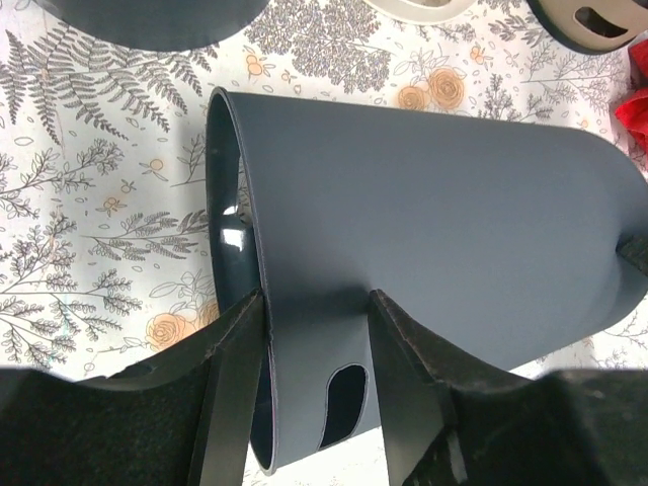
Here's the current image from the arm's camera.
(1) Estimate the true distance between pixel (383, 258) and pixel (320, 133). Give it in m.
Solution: 0.055 m
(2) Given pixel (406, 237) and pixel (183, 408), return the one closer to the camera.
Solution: Pixel (183, 408), by the look of it.
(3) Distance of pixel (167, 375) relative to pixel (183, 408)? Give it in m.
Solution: That's roughly 0.011 m.
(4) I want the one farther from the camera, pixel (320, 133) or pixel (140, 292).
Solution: It's pixel (140, 292).
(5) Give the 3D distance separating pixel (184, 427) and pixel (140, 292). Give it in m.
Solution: About 0.247 m.
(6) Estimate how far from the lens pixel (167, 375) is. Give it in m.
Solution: About 0.070 m from the camera.
